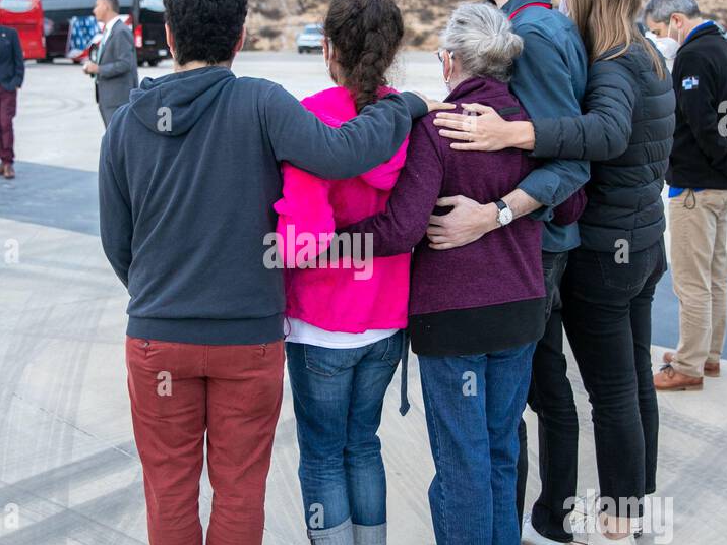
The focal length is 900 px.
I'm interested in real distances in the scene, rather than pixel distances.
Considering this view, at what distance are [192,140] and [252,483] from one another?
96cm

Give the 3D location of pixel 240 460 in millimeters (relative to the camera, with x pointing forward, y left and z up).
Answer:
(2461, 341, -519)

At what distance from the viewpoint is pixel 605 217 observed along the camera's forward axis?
2968mm

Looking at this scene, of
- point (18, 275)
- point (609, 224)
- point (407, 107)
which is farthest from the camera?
point (18, 275)

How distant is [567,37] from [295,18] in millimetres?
58345

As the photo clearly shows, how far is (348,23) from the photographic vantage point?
7.83 ft

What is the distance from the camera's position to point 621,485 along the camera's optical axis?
310cm

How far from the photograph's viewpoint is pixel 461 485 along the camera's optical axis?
8.70 ft

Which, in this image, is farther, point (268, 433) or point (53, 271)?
point (53, 271)

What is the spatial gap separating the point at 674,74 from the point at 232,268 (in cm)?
299

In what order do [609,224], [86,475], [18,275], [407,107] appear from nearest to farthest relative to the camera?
[407,107], [609,224], [86,475], [18,275]

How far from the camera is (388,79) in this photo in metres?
2.50

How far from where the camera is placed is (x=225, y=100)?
228 centimetres

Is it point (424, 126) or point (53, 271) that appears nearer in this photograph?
point (424, 126)

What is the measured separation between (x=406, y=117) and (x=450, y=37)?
0.31 m

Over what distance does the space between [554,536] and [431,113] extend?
1.62 meters

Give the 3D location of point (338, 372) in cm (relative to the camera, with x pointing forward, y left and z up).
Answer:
(256, 7, -29)

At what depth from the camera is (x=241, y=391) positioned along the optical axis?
2.39 meters

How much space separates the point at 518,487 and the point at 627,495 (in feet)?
1.55

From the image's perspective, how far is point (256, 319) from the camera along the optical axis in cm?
237

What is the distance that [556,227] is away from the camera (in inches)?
113

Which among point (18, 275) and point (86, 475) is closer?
point (86, 475)

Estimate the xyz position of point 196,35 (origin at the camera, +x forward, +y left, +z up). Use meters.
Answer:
(2.28, 0.42, 0.60)
